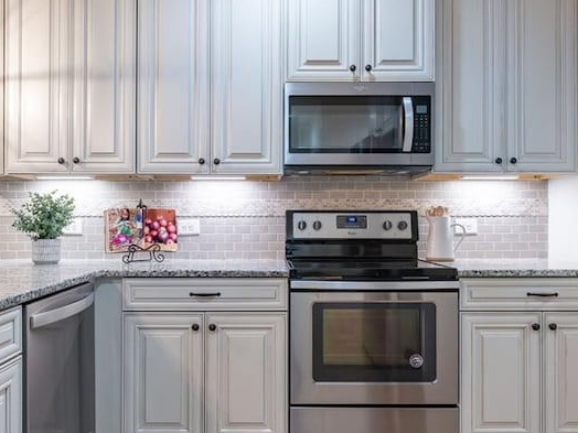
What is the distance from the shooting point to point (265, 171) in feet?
7.50

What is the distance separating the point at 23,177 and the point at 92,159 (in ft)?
1.70

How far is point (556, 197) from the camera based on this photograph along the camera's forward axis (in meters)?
2.54

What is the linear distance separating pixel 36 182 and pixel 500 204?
2.74 m

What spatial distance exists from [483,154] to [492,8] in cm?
77

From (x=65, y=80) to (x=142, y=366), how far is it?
1491mm

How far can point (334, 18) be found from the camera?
7.50 ft

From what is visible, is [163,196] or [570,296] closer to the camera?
[570,296]

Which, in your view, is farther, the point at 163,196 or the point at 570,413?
the point at 163,196

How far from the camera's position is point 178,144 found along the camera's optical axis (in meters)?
2.28

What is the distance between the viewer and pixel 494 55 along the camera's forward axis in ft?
7.62

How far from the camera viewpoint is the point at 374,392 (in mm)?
1998

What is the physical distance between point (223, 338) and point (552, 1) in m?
2.39

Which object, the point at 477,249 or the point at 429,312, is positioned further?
the point at 477,249

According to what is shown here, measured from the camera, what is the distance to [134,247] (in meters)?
2.44

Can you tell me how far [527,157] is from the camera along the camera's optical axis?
232 centimetres

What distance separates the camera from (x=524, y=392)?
6.67 ft

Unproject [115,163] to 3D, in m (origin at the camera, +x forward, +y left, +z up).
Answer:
(2.28, 0.90, 0.27)

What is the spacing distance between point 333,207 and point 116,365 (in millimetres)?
1408

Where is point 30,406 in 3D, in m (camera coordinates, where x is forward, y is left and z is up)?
(1.43, 0.84, -0.62)

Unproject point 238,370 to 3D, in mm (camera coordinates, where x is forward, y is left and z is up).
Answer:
(2016, 230, -706)
